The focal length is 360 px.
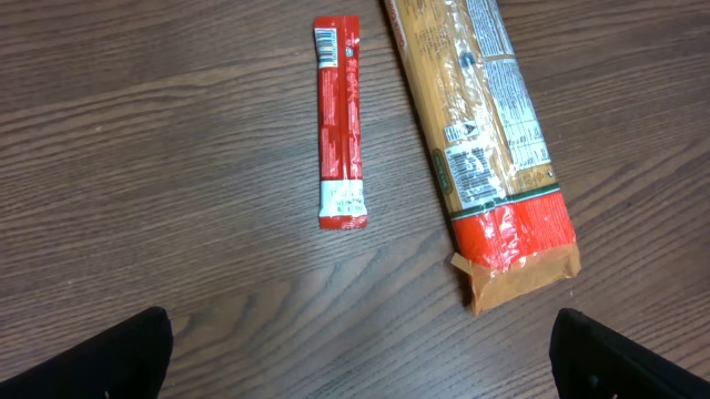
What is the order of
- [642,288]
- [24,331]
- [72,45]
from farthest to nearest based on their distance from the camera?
[642,288]
[72,45]
[24,331]

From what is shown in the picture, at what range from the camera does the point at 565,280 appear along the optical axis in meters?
0.277

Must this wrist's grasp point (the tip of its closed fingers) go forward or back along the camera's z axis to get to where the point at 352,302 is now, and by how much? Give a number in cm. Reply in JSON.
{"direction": "forward", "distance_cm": 15.6}

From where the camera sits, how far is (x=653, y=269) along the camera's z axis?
11.44 inches

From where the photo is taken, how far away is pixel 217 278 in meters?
0.239

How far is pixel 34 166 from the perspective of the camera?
0.229 metres

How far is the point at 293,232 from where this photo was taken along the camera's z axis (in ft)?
0.820

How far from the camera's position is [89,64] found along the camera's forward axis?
24.2 cm

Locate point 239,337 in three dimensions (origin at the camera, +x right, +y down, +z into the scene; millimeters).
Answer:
(-77, 91, 237)

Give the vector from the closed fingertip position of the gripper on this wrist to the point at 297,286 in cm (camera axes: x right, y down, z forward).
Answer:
(-3.9, 2.5, 15.1)

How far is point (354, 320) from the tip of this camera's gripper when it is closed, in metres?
0.162

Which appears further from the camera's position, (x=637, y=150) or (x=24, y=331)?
(x=637, y=150)

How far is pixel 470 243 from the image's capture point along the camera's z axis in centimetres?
24.8

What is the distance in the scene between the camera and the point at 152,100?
9.67 inches

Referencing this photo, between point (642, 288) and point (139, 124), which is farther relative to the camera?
point (642, 288)

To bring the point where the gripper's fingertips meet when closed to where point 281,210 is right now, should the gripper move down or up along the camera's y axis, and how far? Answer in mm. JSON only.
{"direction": "up", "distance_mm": 27}

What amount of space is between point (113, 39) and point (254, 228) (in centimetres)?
16.4

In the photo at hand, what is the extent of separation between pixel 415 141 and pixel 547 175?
0.095 m

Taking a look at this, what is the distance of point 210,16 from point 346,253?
0.197 meters

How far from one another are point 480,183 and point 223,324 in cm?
19.6

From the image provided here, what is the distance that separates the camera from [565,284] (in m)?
0.277

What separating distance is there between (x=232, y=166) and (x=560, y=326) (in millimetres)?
218

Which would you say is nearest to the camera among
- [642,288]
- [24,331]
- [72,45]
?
[24,331]

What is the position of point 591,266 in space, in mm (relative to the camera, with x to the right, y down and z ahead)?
(186, 52, 282)

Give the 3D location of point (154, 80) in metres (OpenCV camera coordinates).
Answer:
(-0.139, -0.083, 0.247)

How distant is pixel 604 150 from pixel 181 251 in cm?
33.5

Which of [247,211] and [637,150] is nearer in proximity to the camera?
[247,211]
